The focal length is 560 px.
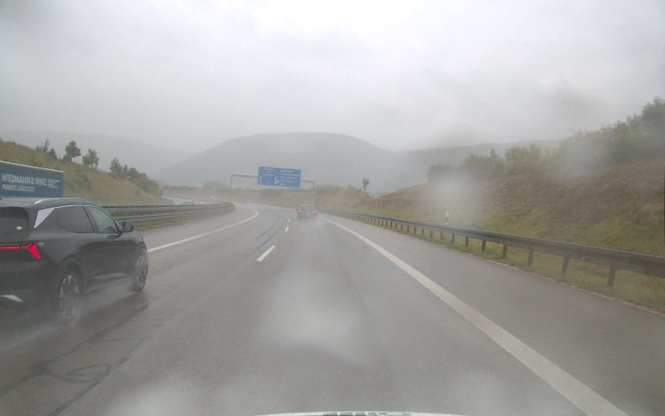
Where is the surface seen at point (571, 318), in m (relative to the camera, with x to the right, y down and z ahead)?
(3.21, 1.49, 7.70)

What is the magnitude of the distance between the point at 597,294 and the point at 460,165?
43.5 m

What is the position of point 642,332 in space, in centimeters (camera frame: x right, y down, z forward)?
(368, 147, 676)

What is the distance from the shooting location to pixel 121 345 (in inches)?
238

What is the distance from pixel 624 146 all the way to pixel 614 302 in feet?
64.1

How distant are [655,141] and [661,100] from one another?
1.67m

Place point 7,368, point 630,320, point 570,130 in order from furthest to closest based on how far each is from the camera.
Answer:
1. point 570,130
2. point 630,320
3. point 7,368

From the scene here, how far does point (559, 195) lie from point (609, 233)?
901 centimetres

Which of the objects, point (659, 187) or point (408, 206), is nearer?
point (659, 187)

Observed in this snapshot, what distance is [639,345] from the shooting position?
20.2ft

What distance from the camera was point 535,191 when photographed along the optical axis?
100ft

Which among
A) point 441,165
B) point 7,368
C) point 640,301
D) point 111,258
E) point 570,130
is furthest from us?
point 441,165

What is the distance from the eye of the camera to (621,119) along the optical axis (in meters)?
28.3

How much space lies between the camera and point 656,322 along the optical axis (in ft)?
24.3

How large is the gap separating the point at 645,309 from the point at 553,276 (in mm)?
4252

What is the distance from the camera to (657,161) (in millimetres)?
22431

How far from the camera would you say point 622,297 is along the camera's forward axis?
9516mm

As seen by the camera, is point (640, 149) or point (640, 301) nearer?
point (640, 301)

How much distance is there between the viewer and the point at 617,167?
25215mm

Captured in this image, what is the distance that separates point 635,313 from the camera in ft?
25.9

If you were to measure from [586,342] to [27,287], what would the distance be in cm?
598

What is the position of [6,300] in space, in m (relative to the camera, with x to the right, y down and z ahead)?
(-3.19, 0.87, 5.37)

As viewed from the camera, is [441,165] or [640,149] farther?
[441,165]
